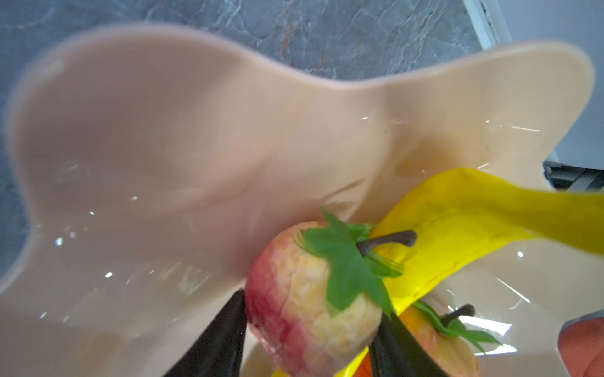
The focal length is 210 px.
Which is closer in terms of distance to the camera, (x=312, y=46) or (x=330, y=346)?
(x=330, y=346)

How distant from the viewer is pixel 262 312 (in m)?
0.07

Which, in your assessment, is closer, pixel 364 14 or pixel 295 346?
pixel 295 346

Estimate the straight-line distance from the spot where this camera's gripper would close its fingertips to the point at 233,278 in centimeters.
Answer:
3.7

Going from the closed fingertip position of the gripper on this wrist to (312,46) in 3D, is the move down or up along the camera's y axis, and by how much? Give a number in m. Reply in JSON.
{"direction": "up", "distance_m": 0.112}

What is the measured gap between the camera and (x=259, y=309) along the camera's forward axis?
0.07m

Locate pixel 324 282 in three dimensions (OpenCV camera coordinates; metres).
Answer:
(0.007, 0.030, 0.069)

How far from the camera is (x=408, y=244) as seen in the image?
0.261 ft

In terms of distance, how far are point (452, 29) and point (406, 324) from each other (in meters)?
0.15

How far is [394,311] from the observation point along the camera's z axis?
7.5 centimetres

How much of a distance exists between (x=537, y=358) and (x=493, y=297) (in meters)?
0.04

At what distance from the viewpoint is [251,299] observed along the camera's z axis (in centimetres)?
7.7

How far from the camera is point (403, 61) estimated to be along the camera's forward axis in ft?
0.37

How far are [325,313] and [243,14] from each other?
0.12 meters

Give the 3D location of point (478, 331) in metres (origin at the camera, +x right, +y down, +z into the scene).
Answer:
(0.094, 0.074, 0.113)

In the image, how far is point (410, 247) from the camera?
0.08 meters

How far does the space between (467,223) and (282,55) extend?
0.10 metres

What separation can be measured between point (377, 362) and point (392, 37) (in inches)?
5.45

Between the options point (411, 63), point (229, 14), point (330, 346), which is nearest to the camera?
point (330, 346)

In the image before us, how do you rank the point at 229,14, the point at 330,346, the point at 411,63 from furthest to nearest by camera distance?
1. the point at 411,63
2. the point at 229,14
3. the point at 330,346

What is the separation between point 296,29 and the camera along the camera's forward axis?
0.324ft

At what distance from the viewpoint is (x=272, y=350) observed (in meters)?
0.07

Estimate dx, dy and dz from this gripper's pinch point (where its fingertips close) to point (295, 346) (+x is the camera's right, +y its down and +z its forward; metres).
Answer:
(-0.003, -0.002, -0.028)

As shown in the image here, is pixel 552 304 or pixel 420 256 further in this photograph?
pixel 552 304

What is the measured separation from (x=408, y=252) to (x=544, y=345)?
104mm

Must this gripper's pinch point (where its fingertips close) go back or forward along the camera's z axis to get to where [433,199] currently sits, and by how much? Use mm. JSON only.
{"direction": "back", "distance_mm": 18}

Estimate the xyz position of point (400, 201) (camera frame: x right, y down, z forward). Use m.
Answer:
(0.039, 0.007, 0.084)
